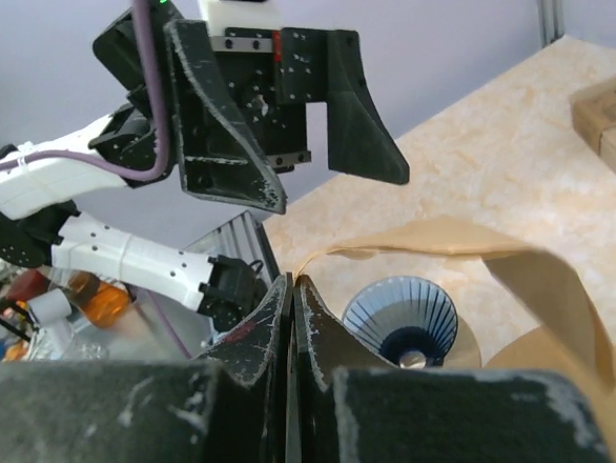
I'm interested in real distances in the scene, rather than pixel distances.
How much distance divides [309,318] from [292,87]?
0.221m

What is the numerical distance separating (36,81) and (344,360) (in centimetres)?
75.8

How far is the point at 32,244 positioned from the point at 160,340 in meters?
0.329

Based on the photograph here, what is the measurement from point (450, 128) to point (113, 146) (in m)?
0.616

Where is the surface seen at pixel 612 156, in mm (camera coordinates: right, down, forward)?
(408, -101, 548)

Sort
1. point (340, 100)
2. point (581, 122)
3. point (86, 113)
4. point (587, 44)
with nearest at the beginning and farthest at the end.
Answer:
point (340, 100) → point (581, 122) → point (86, 113) → point (587, 44)

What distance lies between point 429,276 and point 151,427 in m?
0.591

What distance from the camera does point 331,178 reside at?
892 millimetres

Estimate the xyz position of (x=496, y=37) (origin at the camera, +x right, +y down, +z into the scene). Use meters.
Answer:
(0.382, -0.393, 0.827)

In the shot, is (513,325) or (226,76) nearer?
(226,76)

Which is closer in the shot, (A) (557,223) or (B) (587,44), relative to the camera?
(A) (557,223)

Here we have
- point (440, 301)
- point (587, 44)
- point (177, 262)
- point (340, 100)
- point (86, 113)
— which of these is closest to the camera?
point (340, 100)

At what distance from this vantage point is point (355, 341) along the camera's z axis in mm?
89

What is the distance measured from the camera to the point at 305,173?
0.875 metres

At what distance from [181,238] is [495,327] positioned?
2.106 ft

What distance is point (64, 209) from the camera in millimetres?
505

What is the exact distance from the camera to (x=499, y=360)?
253mm

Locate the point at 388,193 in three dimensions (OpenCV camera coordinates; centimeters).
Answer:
(14.4, -6.9, 73.9)

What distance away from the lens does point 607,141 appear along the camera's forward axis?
1.803 feet

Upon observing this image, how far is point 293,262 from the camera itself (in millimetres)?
731

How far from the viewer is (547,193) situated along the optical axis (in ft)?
1.938

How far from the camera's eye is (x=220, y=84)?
227mm

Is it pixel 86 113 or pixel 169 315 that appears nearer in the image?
pixel 86 113
